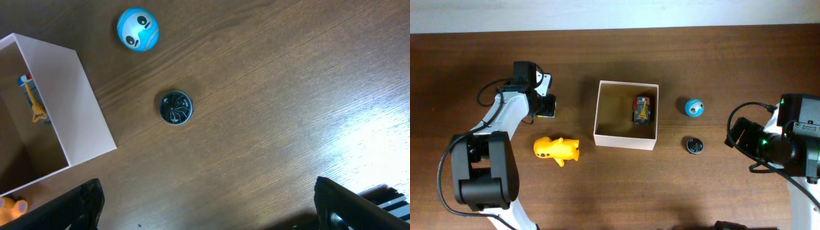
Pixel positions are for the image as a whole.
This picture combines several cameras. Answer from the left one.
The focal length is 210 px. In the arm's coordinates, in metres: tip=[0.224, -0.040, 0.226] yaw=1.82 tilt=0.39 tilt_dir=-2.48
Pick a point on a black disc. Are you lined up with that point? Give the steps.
Black disc: at (175, 107)
Going straight down, the gripper lands at: (228, 125)
Offset right in the image ≈ -0.079 m
Offset up in the image ≈ 0.030 m
Image right, in the arm's axes = (cos(yaw), sin(yaw)) = (cos(1.82), sin(1.82)) = (-0.247, 0.969)
Image up, in the arm's axes = (-sin(yaw), cos(yaw)) = (-0.969, -0.247)
Move = offset right * image right + offset up * image up = -0.079 * (-0.247, 0.969) + 0.030 * (-0.969, -0.247) = (-0.010, -0.084) m
Goal = tip + move = (0.224, -0.040) + (-0.010, -0.084) = (0.214, -0.124) m
Length of the move = sqrt((-0.010)^2 + (-0.084)^2) = 0.085 m
Lined up (within 0.02 m)? 0.085 >= 0.02, so no
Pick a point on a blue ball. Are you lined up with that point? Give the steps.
Blue ball: at (137, 29)
Going straight down, the gripper lands at: (228, 125)
Offset right in the image ≈ -0.122 m
Offset up in the image ≈ 0.137 m
Image right, in the arm's axes = (cos(yaw), sin(yaw)) = (cos(1.82), sin(1.82)) = (-0.247, 0.969)
Image up, in the arm's axes = (-sin(yaw), cos(yaw)) = (-0.969, -0.247)
Move = offset right * image right + offset up * image up = -0.122 * (-0.247, 0.969) + 0.137 * (-0.969, -0.247) = (-0.103, -0.152) m
Goal = tip + move = (0.224, -0.040) + (-0.103, -0.152) = (0.121, -0.192) m
Length of the move = sqrt((-0.103)^2 + (-0.152)^2) = 0.184 m
Lined up (within 0.02 m)? 0.184 >= 0.02, so no
